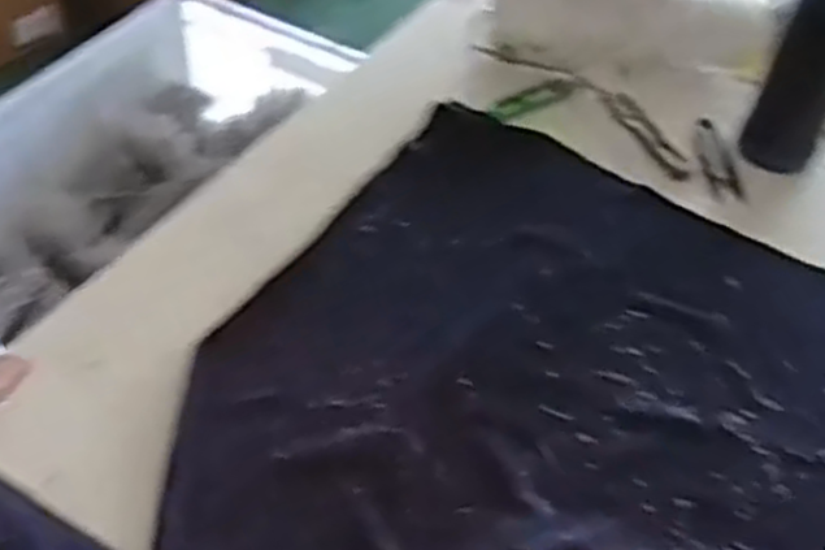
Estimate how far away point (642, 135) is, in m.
0.878
